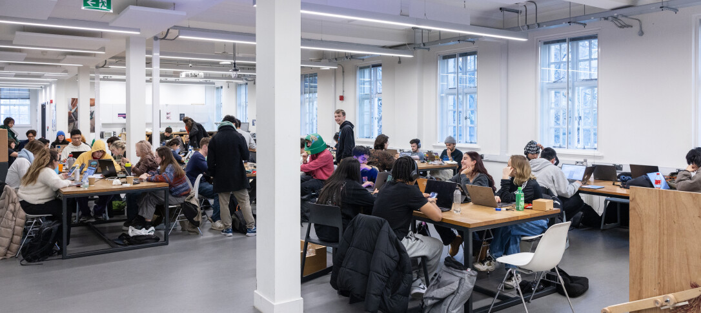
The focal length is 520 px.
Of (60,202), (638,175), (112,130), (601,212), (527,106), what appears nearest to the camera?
(60,202)

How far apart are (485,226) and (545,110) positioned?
632 cm

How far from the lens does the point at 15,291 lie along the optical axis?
4324 mm

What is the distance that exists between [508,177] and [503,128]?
17.4 ft

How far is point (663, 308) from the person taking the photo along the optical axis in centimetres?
211

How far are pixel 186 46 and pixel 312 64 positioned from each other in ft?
9.71

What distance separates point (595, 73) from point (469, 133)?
3.00m

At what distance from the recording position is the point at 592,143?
876cm

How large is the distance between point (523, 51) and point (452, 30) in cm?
230

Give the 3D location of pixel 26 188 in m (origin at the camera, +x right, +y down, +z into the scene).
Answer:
(-3.40, 0.34, 5.46)

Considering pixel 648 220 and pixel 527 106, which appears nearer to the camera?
pixel 648 220

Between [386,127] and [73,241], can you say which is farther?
[386,127]

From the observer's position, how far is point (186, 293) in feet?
14.0

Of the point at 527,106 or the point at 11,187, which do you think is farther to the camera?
the point at 527,106

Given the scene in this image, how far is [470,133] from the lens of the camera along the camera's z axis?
11.0m

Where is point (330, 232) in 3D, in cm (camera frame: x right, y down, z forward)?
(-17, 65, 440)

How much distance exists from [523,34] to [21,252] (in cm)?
778

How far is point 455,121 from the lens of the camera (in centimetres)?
1138

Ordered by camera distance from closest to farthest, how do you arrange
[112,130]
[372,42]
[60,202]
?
1. [60,202]
2. [372,42]
3. [112,130]

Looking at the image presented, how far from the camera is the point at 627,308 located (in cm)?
215

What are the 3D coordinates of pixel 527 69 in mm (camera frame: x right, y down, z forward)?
(3237, -1598, 9523)

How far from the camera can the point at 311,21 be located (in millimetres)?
10500

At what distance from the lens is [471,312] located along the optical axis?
12.2ft
